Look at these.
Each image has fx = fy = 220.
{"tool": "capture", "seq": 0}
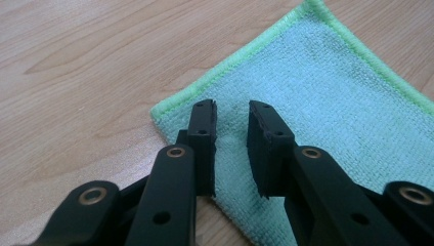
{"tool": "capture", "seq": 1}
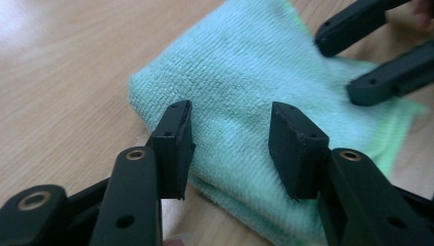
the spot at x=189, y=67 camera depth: 10 cm
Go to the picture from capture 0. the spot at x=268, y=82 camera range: 12 cm
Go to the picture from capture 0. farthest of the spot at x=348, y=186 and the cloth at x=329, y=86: The cloth at x=329, y=86
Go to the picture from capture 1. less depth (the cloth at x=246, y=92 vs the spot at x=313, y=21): The cloth at x=246, y=92
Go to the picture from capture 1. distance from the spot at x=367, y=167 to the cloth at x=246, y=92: 6 cm
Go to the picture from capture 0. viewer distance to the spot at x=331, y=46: 13 cm
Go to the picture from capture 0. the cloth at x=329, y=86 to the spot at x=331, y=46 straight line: 3 cm
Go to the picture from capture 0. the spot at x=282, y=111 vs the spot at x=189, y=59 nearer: The spot at x=282, y=111
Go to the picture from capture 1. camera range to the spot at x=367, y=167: 6 cm
